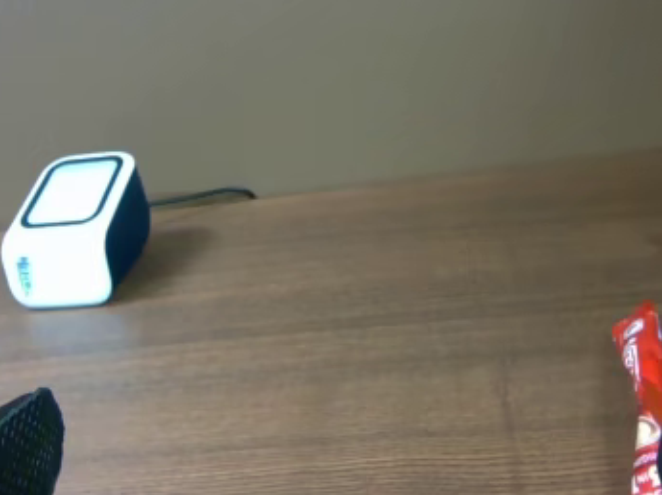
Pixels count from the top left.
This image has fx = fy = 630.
Prompt: tcp to the small red snack packet at (638, 332) along the approach axis, how far
I need it in m. Answer in JSON.
Response: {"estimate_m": 0.218}

Prompt: Align with the small red snack packet at (638, 332): left or right? Answer in JSON.
Response: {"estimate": "right"}

